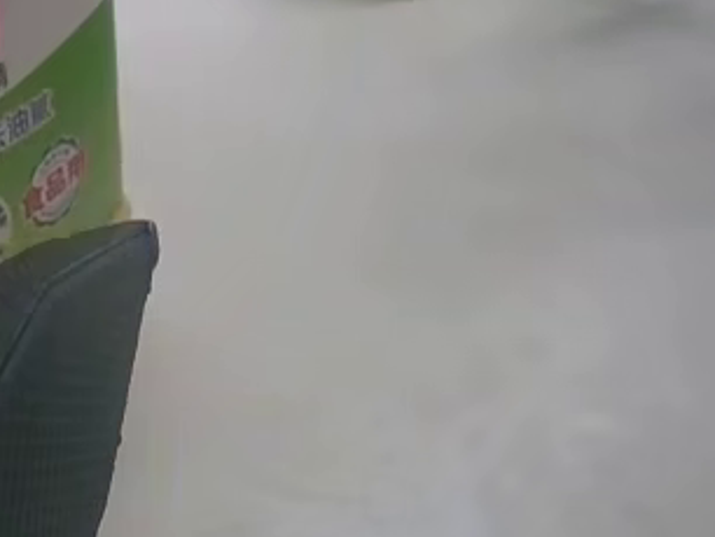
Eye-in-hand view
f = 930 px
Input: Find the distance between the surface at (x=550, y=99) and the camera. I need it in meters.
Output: approximately 0.413 m
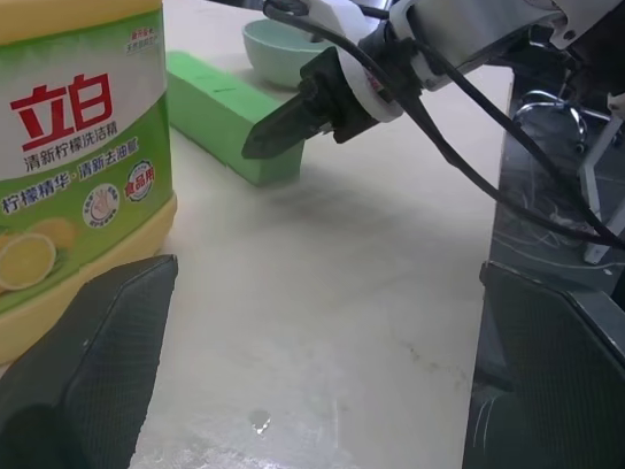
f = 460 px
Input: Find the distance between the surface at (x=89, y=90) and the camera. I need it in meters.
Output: approximately 0.168 m
